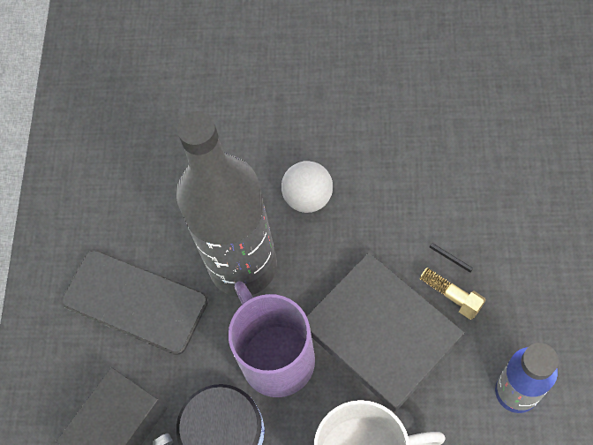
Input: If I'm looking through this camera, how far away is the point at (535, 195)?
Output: 97.0 centimeters.
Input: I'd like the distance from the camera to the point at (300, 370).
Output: 84.1 centimeters.
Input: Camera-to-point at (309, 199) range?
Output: 93.7 centimeters.
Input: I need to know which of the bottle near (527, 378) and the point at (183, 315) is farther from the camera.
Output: The point at (183, 315).
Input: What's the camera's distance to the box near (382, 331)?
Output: 89.6 centimeters.
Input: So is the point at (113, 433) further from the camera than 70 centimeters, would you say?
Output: Yes.
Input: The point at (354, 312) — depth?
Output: 90.6 centimeters.
